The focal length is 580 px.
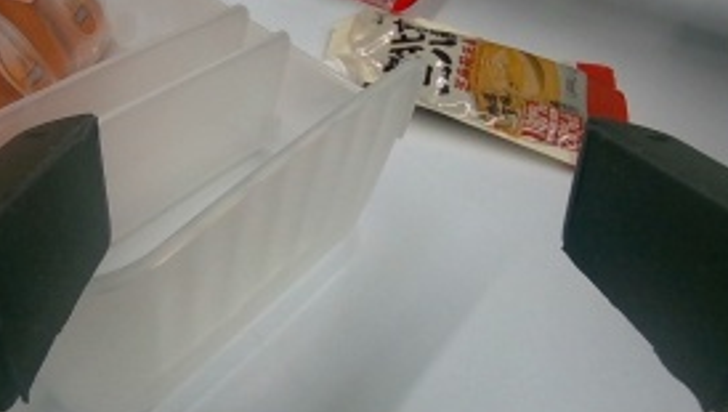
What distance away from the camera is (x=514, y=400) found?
0.678 feet

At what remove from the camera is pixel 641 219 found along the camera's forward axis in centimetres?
9.0

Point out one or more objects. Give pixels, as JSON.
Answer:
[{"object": "clear bin", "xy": [245, 195]}]

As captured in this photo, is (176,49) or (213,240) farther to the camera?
(176,49)

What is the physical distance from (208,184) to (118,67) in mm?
67

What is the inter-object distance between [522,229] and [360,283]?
0.082 meters

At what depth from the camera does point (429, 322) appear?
21.8cm

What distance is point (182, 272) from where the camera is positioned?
0.381 ft

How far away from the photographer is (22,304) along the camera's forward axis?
70 mm

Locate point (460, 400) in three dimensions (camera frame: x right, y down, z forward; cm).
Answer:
(3.1, 6.4, 20.2)

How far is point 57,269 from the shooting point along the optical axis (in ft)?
0.258

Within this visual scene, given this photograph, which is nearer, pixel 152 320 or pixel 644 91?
pixel 152 320

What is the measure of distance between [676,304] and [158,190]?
0.172 m

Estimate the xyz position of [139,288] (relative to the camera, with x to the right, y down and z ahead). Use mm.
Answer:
(-42, 15, 105)

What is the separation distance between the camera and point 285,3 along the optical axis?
34.6cm

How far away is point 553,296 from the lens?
0.789ft

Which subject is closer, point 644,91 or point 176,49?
point 176,49

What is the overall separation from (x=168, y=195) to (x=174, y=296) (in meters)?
0.104
